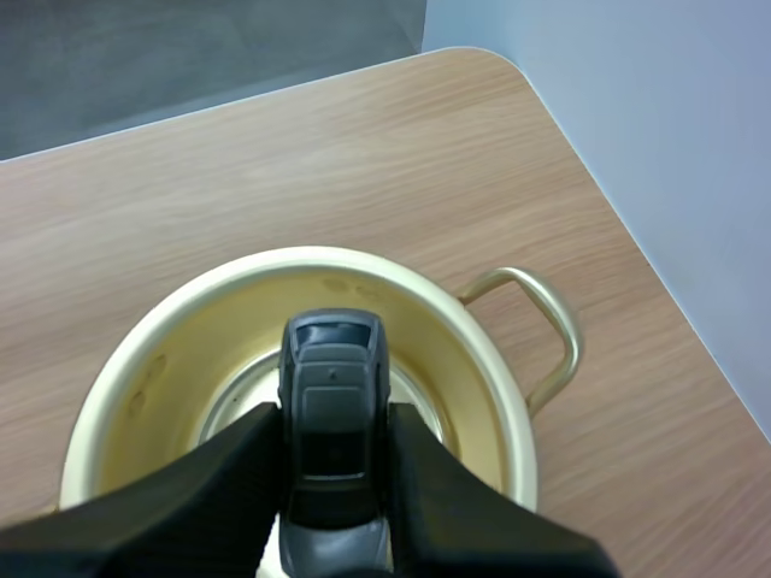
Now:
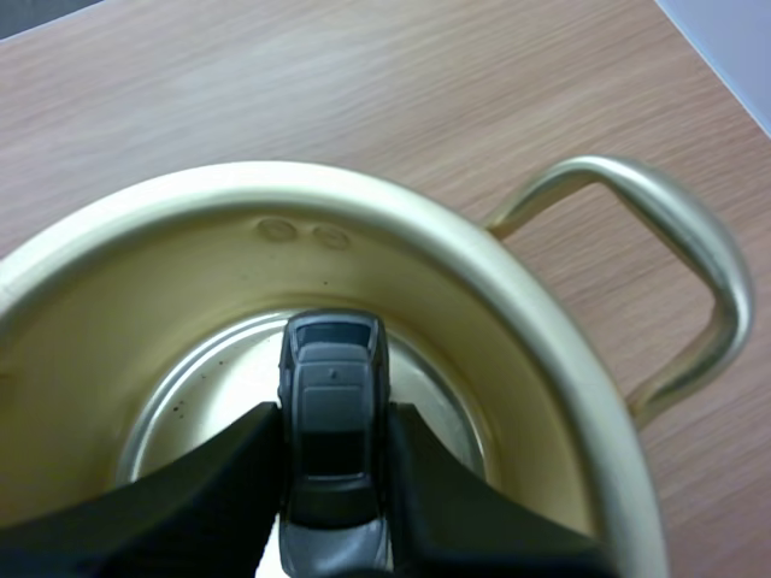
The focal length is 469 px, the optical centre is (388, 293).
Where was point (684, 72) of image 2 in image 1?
[594, 206]
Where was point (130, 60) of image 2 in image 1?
[218, 154]
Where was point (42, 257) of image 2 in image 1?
[205, 290]
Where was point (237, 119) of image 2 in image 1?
[292, 204]
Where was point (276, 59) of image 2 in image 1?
[322, 165]
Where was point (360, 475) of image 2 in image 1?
moved
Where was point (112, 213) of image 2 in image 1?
[247, 269]
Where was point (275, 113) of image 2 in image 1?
[318, 203]
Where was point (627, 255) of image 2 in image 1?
[547, 323]
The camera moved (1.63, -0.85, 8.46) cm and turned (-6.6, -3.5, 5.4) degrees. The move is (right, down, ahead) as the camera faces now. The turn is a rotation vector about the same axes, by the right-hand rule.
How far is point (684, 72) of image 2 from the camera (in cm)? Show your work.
Same point in image 1: (594, 206)
Lens distortion: small
Corrected for the turn = (594, 206) rotated by (6.6, 3.5, -5.4) degrees = (624, 123)
Parallax in x = 624 - 684 = -60 px
Pixels from centre = 624 - 388 = 236 px
Depth = (focal length * move right - pixels from centre * move ahead) / parallax = (469 * 1.63 - 236 * 8.46) / (-60) = (764.47 - 1996.56) / (-60) = -1232.09 / (-60) = 20.5 cm
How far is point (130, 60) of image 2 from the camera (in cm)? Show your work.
Same point in image 1: (218, 154)
Lens distortion: small
Corrected for the turn = (218, 154) rotated by (6.6, 3.5, -5.4) degrees = (229, 113)
Parallax in x = 229 - 130 = 99 px
Pixels from centre = 229 - 388 = -159 px
Depth = (focal length * move right - pixels from centre * move ahead) / parallax = (469 * 1.63 - (-159) * 8.46) / 99 = (764.47 - (-1345.14)) / 99 = 2109.61 / 99 = 21.3 cm
